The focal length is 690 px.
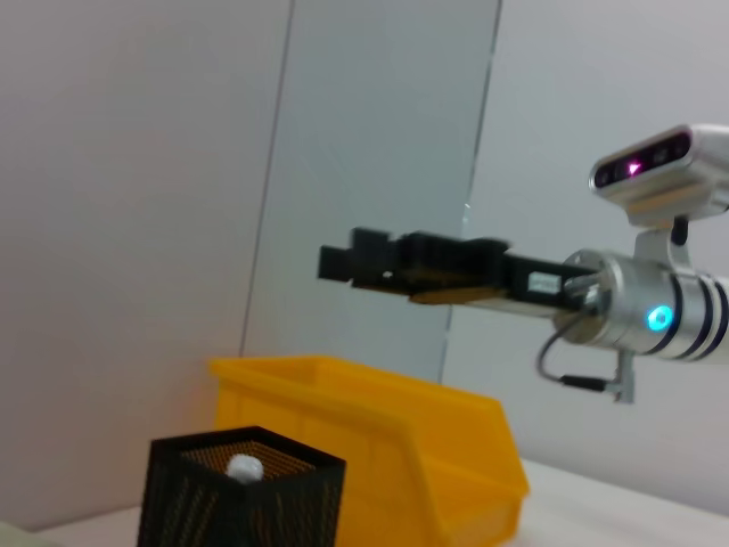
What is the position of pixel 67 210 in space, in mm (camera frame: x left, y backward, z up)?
(192, -465, 44)

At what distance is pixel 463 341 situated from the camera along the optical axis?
0.948 meters

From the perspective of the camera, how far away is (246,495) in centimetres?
30.5

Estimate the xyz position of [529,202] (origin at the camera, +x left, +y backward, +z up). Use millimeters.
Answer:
(-225, -909, 97)

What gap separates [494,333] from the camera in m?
0.926

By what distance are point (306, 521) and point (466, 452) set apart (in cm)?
24.0

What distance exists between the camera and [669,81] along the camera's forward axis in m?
0.830

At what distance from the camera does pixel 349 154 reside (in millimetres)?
709

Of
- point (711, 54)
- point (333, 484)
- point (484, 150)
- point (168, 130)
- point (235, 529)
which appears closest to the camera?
point (235, 529)

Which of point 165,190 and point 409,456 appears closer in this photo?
point 409,456

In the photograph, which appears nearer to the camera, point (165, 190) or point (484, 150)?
point (165, 190)

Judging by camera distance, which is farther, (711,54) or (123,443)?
(711,54)

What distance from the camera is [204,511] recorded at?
1.044 ft

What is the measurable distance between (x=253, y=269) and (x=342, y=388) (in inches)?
5.24

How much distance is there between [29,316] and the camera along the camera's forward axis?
17.88 inches

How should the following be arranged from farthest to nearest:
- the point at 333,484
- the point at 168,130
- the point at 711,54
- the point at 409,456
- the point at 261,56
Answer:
the point at 711,54 → the point at 261,56 → the point at 168,130 → the point at 409,456 → the point at 333,484

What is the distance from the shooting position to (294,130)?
2.088ft

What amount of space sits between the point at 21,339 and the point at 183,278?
13.4cm

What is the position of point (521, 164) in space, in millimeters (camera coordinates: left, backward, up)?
(-216, -916, 147)

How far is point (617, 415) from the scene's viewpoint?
2.766 ft

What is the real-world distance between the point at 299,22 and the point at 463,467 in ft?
1.339

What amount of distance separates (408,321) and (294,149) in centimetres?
30.8

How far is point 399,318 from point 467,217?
0.197 m
